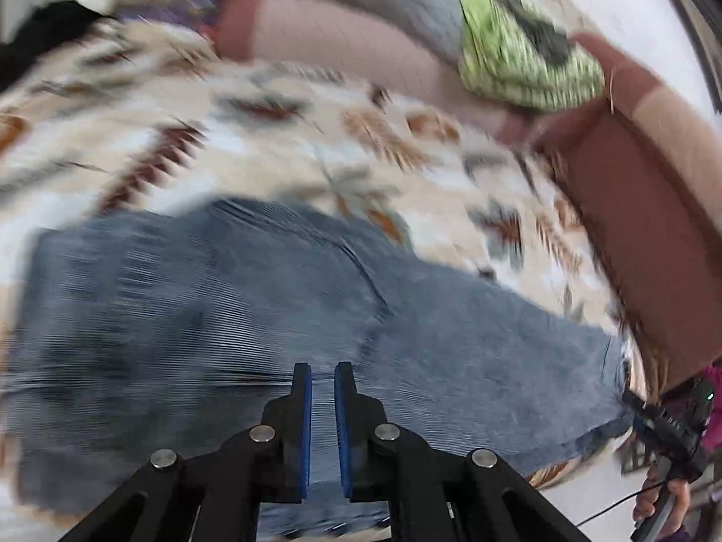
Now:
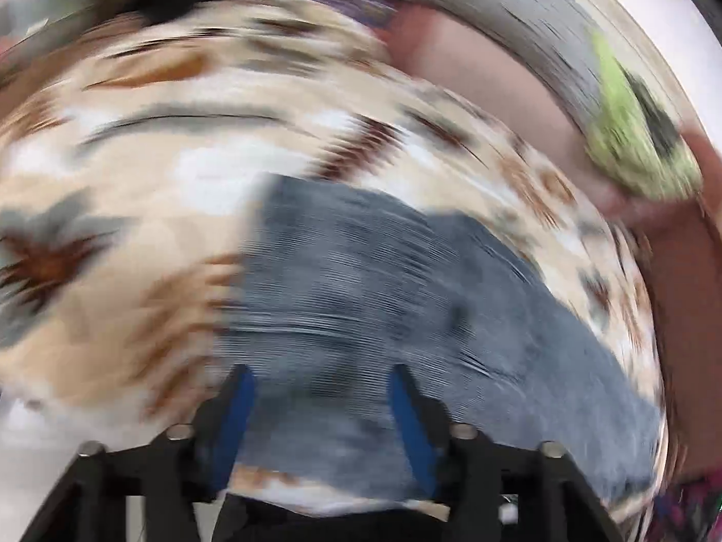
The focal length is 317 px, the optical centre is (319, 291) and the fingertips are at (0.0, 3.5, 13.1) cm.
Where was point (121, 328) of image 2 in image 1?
out of view
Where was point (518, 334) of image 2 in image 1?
[342, 315]
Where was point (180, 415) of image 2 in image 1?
[13, 472]
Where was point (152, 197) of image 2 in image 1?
out of view
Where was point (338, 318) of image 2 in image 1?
[51, 367]
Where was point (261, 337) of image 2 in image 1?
[15, 396]
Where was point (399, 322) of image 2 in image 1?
[106, 356]
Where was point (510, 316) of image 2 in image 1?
[321, 298]
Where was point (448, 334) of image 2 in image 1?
[181, 354]
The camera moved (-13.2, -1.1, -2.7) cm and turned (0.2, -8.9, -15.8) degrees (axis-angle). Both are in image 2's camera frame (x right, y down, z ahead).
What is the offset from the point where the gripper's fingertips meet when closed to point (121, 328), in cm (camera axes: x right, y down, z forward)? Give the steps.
Match in image 1: out of view, so can't triangulate
Estimated depth: about 16.9 cm
Right of the camera: about -12.4 cm
Down from the camera: about 2.3 cm
From the fingertips = (right, down, depth) - fingertips = (-12.4, 2.3, 16.9) - (0.0, 3.5, 13.1) = (-12.4, -1.2, 3.8) cm
Between the fingers? no
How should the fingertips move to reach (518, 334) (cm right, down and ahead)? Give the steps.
Match in image 1: (342, 315)
Lens distortion: too large to triangulate
Estimated depth: about 24.2 cm
Right of the camera: about 18.0 cm
Down from the camera: about 3.9 cm
From the fingertips = (right, down, depth) - fingertips = (18.0, 3.9, 24.2) - (0.0, 3.5, 13.1) = (18.0, 0.4, 11.1) cm
Between the fingers? no
